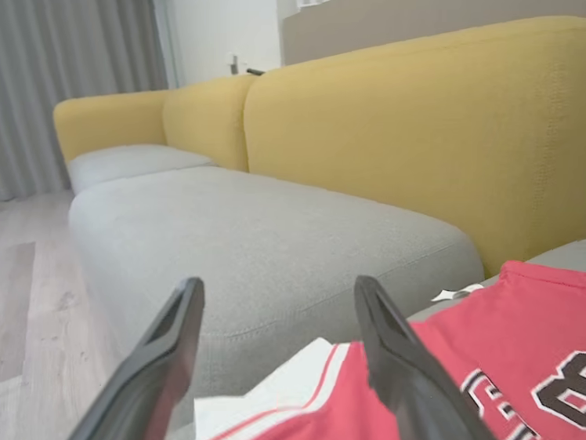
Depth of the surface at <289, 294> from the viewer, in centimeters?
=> The camera is 47.6 cm from the surface at <289, 294>.
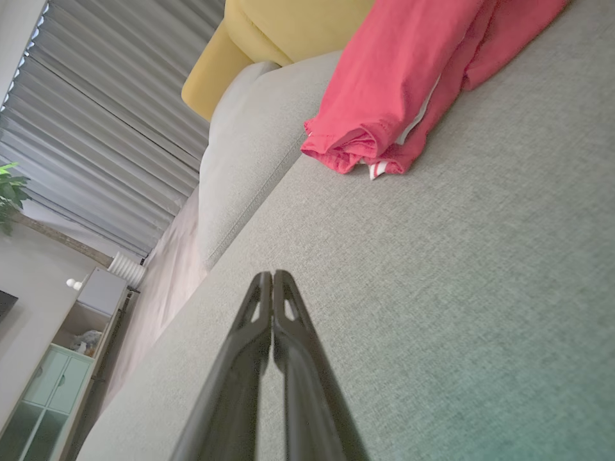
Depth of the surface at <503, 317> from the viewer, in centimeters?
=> The camera is 13.1 cm from the surface at <503, 317>.
